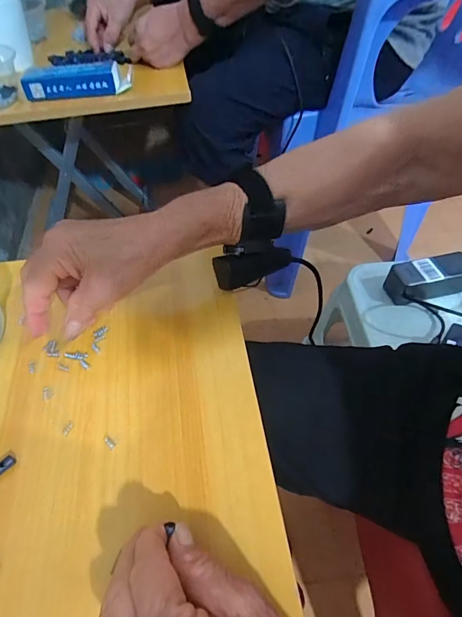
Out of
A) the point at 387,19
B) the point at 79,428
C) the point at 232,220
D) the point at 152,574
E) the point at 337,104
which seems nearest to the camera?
the point at 152,574

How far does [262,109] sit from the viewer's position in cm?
70.8

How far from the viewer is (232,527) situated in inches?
8.67

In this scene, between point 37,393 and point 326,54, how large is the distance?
69.7cm

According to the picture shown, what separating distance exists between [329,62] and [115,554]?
2.531 ft

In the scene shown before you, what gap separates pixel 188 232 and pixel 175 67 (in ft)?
1.80

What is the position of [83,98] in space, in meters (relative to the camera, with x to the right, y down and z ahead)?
(-0.243, -0.331, 0.630)

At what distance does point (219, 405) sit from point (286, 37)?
635 millimetres

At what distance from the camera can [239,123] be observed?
720mm

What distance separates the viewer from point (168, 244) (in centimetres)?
28.2

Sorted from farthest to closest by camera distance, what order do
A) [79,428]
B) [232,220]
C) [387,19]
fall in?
[387,19]
[232,220]
[79,428]

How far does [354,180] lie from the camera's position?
307 millimetres

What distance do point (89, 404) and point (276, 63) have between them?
0.64 meters

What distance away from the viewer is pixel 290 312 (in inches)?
38.09

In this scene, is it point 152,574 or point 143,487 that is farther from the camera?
point 143,487

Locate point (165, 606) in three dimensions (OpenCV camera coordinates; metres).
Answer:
(-0.029, 0.130, 0.142)

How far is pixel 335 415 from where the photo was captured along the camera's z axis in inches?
13.46

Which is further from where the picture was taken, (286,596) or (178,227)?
(178,227)

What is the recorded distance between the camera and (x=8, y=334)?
0.32m

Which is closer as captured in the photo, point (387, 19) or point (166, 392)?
point (166, 392)

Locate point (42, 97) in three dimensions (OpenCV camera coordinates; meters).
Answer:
(-0.310, -0.335, 0.629)

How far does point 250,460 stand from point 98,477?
10.9 cm

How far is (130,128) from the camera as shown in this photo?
1056 millimetres
